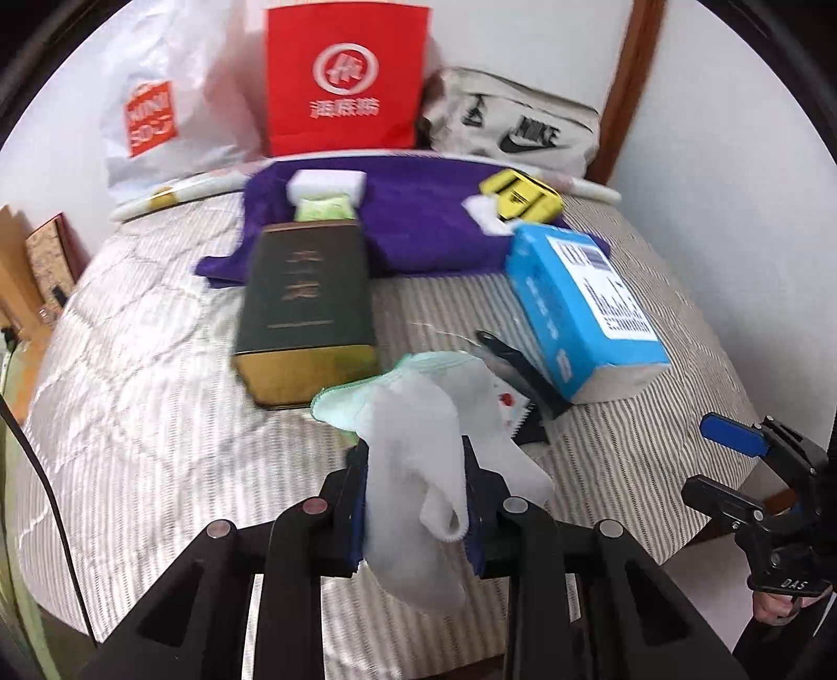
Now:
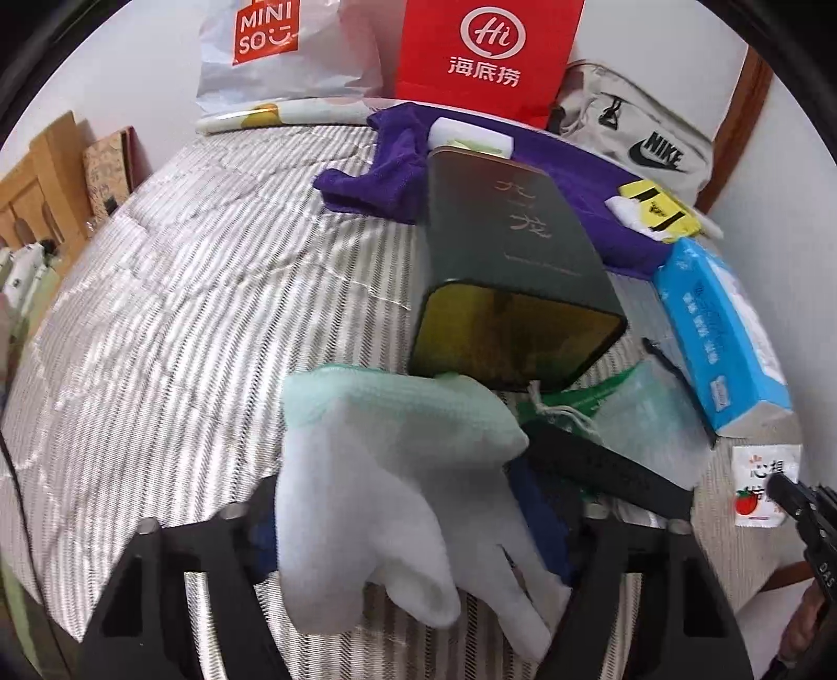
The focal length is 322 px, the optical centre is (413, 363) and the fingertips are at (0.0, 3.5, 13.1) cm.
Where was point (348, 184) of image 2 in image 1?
[218, 267]
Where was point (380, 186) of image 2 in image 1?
[236, 265]
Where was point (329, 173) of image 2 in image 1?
[204, 261]
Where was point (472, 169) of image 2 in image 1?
[279, 247]
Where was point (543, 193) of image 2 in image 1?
[337, 248]
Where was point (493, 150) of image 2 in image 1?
[340, 195]
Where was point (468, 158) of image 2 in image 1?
[282, 233]
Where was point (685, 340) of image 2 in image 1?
[533, 321]
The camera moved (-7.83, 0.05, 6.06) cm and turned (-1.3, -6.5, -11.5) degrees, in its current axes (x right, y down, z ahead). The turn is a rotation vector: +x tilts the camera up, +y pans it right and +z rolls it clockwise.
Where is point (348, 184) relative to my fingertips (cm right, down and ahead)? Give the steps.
In image 1: (218, 267)
Lens distortion: too large to triangulate
Depth: about 18.0 cm
Right of the camera: about -4.2 cm
Down from the camera: about -11.4 cm
From the fingertips = (right, down, depth) - fingertips = (-4.2, -11.4, 18.0) - (0.0, 3.5, 13.1) = (-4.2, -14.9, 4.9) cm
Between the fingers? no
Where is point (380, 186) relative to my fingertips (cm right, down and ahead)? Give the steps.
In image 1: (236, 265)
Lens distortion: too large to triangulate
Depth: about 18.1 cm
Right of the camera: about -2.1 cm
Down from the camera: about -11.2 cm
From the fingertips = (right, down, depth) - fingertips = (-2.1, -11.2, 18.1) - (0.0, 3.5, 13.1) = (-2.1, -14.7, 5.0) cm
Between the fingers? no
